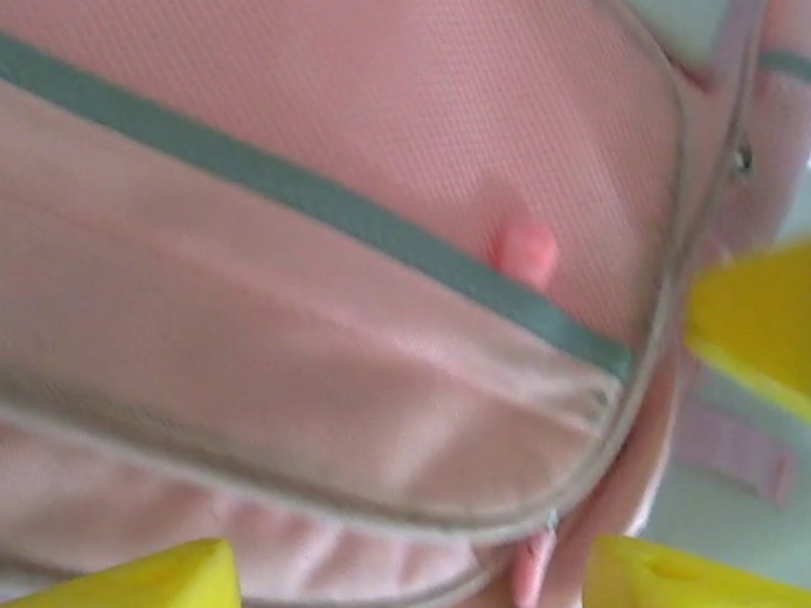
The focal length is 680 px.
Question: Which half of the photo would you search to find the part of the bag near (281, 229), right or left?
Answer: left

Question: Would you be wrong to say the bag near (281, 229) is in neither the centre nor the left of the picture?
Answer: yes

